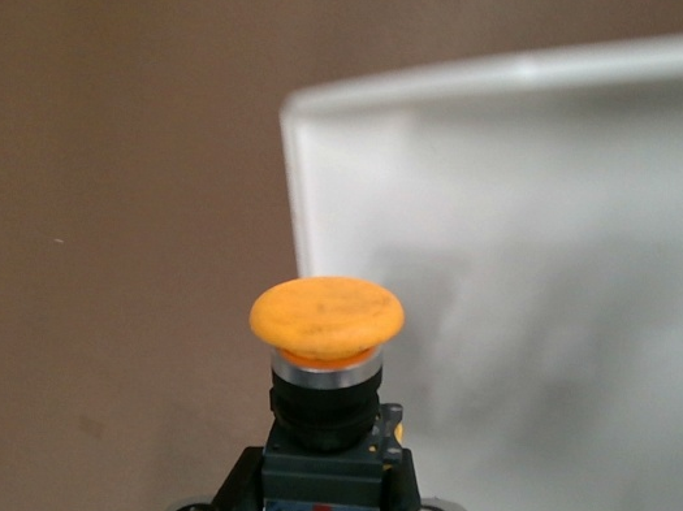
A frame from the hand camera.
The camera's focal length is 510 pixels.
### What's the grasp width for the orange-yellow cap?
38 millimetres

